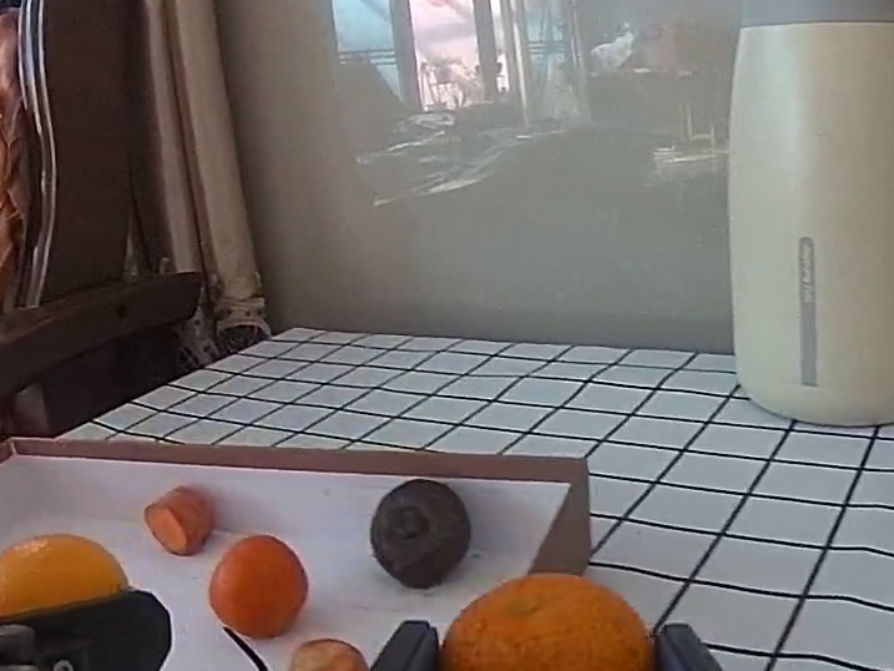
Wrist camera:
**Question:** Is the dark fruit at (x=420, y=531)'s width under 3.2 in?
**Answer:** yes

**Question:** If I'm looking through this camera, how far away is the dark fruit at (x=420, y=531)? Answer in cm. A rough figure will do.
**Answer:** ~37 cm

